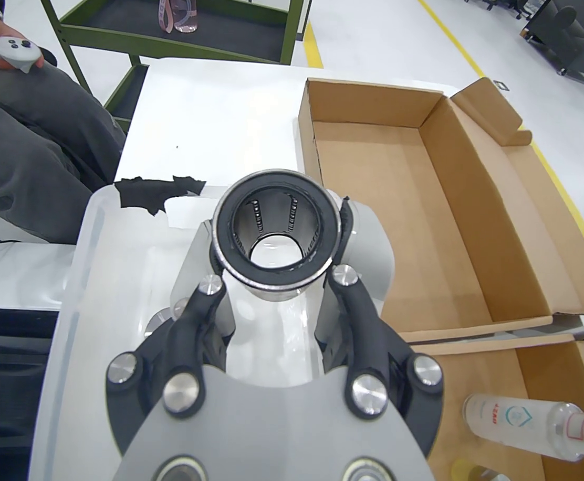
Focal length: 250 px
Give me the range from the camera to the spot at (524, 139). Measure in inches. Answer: 17.4 in from the camera.
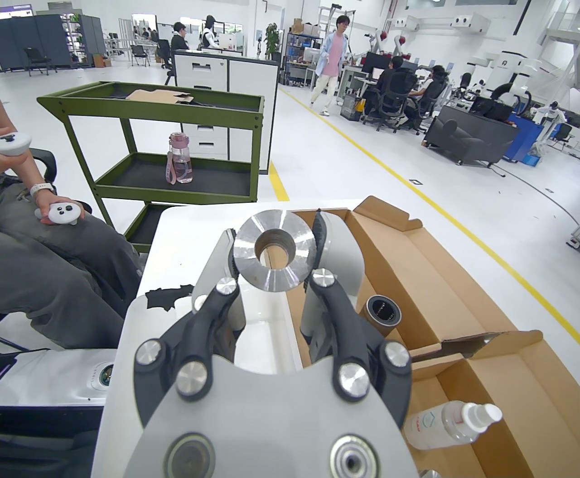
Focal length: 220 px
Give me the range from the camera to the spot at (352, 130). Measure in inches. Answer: 145.0 in from the camera.
